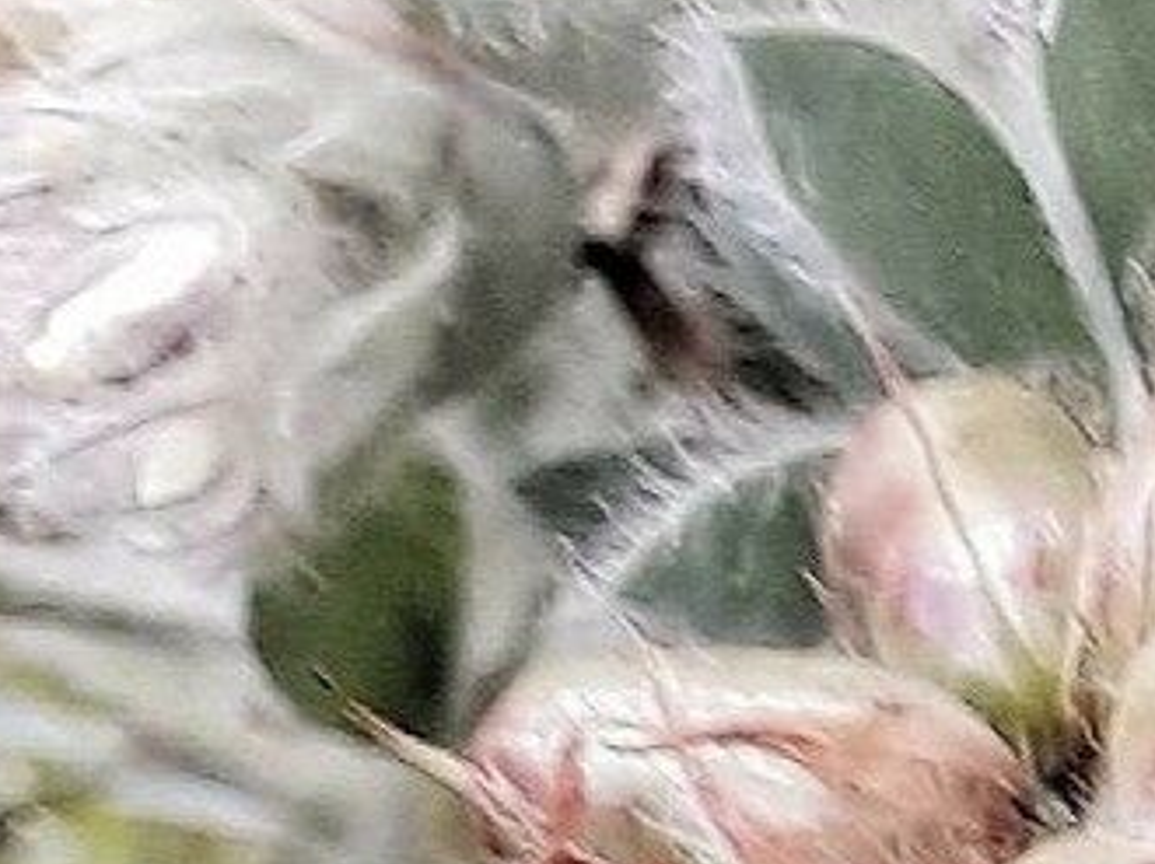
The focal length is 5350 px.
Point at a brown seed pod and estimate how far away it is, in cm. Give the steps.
Position in the image: (729, 795)
Edge pixels: (379, 732), (1023, 795)
Apparent size = sqrt((1023 - 379)^2 + (795 - 732)^2) = 647 px
Real size: about 1.4 cm
Depth = focal length * real size / apparent size = 5350 * 1.4 / 647 = 11.6 cm
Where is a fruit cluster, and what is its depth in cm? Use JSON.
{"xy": [1048, 760], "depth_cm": 11.6}
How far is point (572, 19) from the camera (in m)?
0.13
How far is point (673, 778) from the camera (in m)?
0.12
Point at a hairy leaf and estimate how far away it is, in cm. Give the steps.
Position in the image: (911, 194)
Edge pixels: (761, 29), (1069, 358)
Apparent size = sqrt((1069 - 761)^2 + (358 - 29)^2) = 451 px
Real size: about 1.1 cm
Depth = focal length * real size / apparent size = 5350 * 1.1 / 451 = 13.0 cm
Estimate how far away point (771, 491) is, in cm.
13.0
